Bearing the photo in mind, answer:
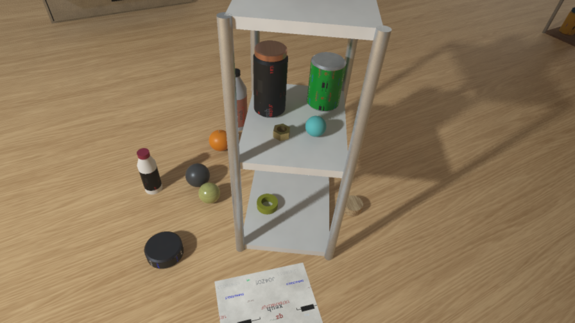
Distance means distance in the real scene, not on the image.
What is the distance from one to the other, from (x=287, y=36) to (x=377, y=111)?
65.8cm

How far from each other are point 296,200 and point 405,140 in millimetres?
476

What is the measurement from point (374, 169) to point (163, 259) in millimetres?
650

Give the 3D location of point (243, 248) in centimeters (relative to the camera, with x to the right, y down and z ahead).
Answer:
(-10.7, 21.2, 88.7)

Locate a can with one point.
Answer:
(325,81)

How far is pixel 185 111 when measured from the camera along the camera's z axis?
1.278 metres

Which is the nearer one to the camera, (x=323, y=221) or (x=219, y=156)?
(x=323, y=221)

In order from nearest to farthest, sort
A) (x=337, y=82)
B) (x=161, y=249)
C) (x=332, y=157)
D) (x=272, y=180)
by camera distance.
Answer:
(x=332, y=157), (x=337, y=82), (x=161, y=249), (x=272, y=180)

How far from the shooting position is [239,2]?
1.745ft

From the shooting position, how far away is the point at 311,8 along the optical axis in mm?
530

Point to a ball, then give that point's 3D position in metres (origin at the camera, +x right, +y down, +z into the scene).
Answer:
[209,193], at (-0.203, 0.083, 0.952)

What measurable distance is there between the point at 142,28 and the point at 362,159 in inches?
48.90

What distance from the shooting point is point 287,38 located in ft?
5.648

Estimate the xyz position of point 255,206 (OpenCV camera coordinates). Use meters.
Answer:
(-0.086, 0.120, 0.968)

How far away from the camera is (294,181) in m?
1.042

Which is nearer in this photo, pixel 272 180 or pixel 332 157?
pixel 332 157

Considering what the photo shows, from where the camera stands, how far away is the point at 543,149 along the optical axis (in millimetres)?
1230

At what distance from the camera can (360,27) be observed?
1.621ft

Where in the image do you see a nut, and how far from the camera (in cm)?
[281,132], 73.3 cm

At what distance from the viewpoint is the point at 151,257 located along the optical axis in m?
0.827
